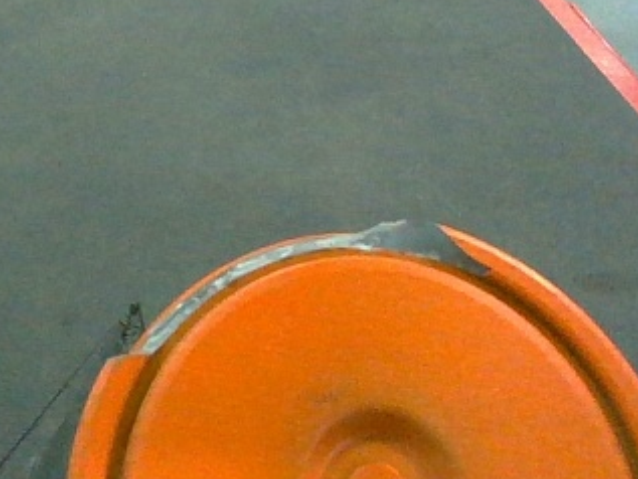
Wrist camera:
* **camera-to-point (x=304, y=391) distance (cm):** 6.6
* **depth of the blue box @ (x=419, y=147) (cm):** not in this picture
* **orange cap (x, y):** (x=387, y=455)
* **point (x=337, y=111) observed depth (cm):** 63.3
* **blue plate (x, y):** not in view
